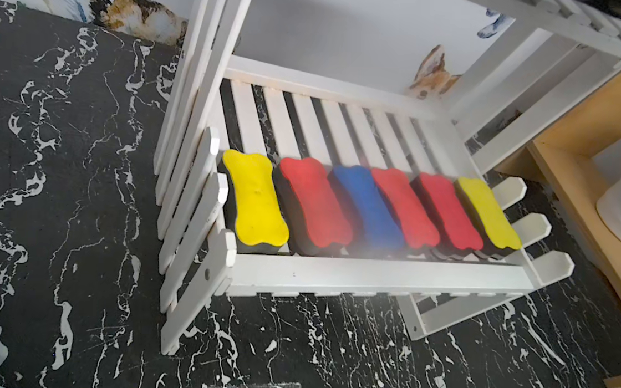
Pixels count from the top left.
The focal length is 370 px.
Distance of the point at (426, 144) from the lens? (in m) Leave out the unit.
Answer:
0.412
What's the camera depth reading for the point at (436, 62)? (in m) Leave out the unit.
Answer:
0.728
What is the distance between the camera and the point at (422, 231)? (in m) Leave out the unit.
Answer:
0.303
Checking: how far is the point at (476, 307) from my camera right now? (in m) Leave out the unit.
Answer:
0.393
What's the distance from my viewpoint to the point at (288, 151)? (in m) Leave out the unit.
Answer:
0.304
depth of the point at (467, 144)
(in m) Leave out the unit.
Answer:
0.444
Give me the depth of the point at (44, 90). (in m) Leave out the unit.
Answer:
0.380
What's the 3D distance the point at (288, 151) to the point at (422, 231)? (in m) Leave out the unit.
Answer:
0.116
